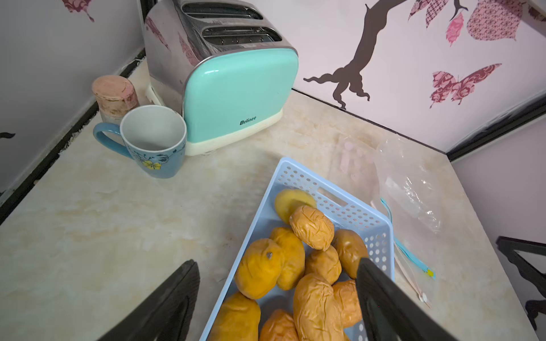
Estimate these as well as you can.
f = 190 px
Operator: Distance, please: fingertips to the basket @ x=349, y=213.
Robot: about 341 millimetres
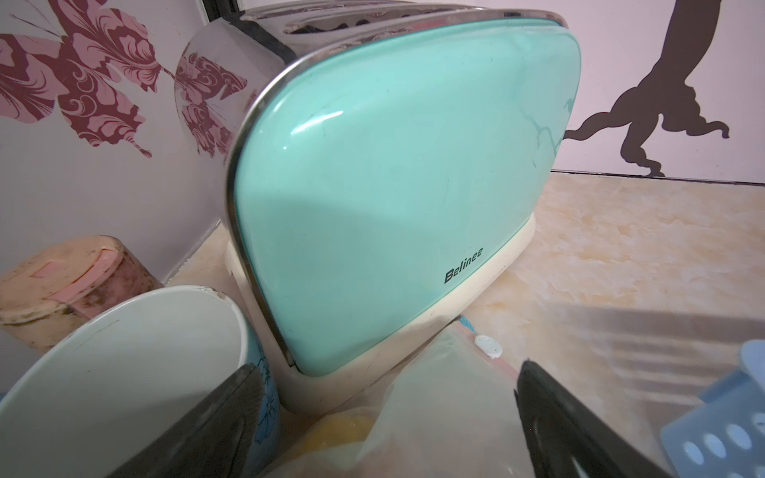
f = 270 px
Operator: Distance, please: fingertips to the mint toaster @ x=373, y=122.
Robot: about 84 millimetres
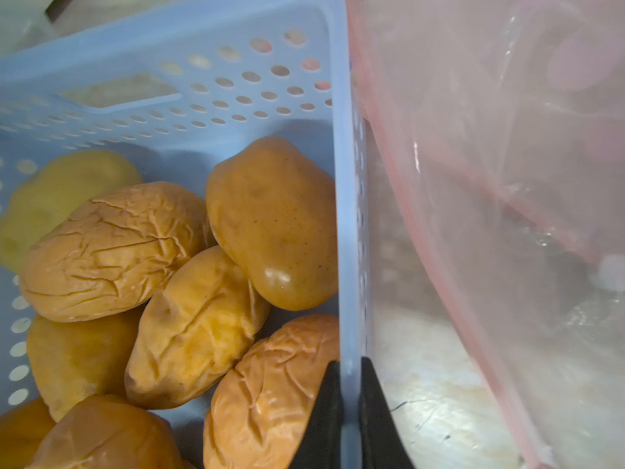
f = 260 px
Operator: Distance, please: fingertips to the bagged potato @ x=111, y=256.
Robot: about 132 millimetres
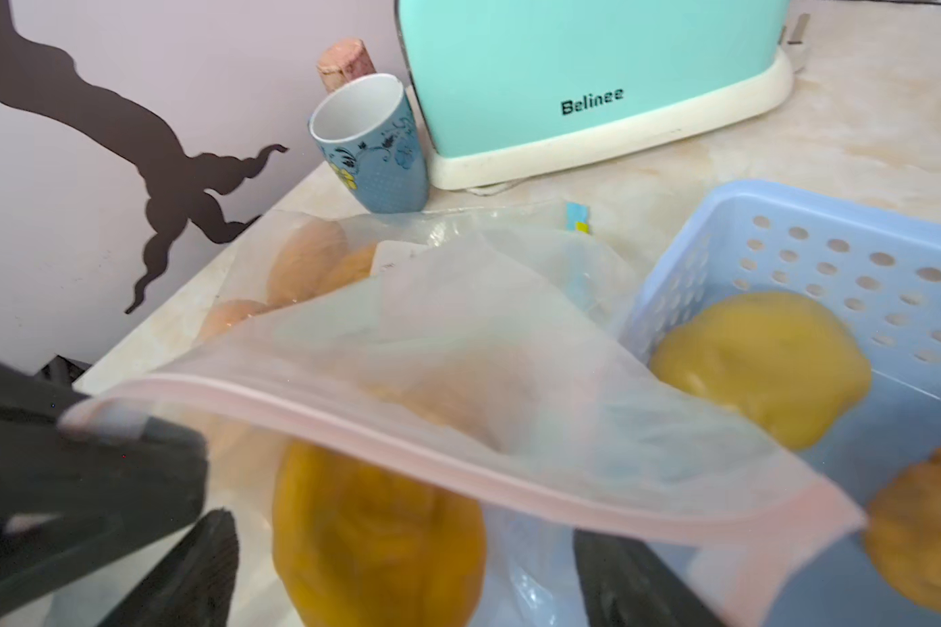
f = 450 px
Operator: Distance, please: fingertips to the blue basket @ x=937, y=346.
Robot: about 255 millimetres
